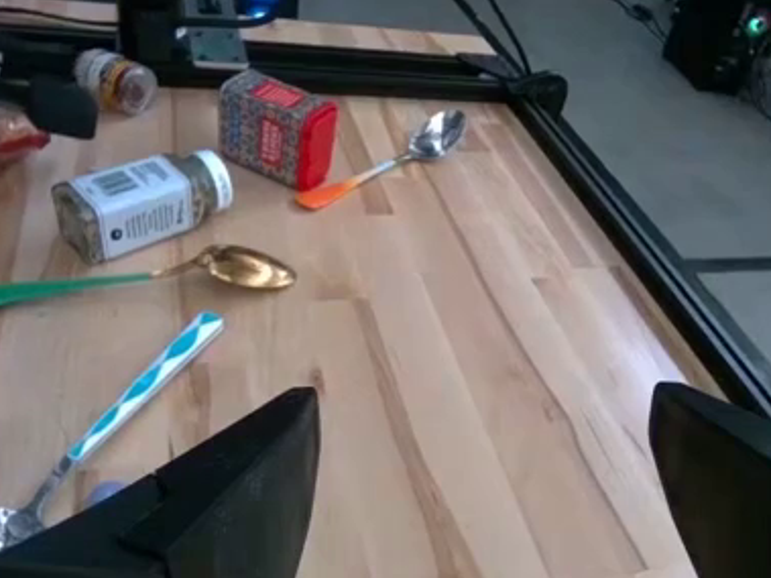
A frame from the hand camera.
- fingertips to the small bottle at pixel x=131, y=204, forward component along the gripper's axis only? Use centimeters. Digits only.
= 32.0
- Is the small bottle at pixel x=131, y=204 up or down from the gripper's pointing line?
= down
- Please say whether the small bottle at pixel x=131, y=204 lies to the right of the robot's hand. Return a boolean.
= False
